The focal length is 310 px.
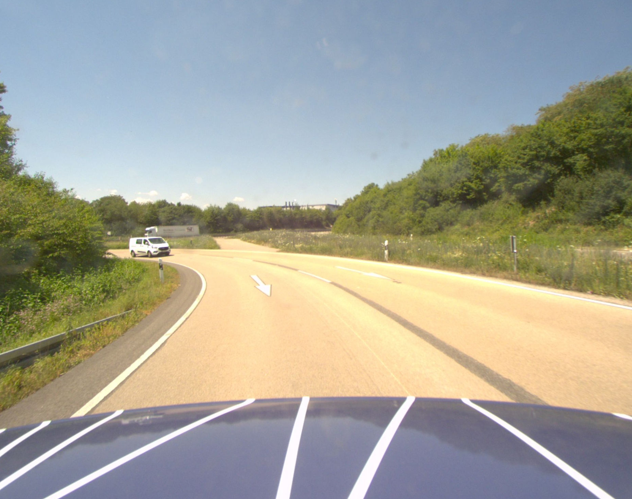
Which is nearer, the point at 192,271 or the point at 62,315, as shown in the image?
the point at 62,315

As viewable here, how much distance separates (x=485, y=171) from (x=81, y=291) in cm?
4226

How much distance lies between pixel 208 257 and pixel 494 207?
107 ft

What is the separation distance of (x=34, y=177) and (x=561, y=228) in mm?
37337

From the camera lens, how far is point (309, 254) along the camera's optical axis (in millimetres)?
23162

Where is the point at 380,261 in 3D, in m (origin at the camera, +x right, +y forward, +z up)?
(3.23, 15.92, -0.62)

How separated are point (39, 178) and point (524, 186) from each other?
3965 cm

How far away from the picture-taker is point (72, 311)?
762cm

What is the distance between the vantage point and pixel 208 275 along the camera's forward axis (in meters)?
15.0

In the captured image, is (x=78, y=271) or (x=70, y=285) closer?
(x=70, y=285)

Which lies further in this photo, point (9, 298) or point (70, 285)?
point (70, 285)

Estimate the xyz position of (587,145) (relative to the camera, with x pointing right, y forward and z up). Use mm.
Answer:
(21404, 25095, 8267)

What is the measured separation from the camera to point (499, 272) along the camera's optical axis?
10.3 metres

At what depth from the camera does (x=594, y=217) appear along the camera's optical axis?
79.3 feet

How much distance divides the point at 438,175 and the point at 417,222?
7.41 m

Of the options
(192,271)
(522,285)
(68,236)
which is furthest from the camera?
(192,271)

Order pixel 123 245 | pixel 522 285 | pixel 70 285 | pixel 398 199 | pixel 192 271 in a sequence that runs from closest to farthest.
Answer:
1. pixel 522 285
2. pixel 70 285
3. pixel 192 271
4. pixel 123 245
5. pixel 398 199

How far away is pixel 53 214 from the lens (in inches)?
457

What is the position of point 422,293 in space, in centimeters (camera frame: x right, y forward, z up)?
(270, 803, -113)

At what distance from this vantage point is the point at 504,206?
1425 inches

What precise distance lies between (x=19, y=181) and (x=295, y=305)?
14853mm

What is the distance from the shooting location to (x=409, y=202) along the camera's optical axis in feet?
159

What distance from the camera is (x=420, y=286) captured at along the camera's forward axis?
902cm
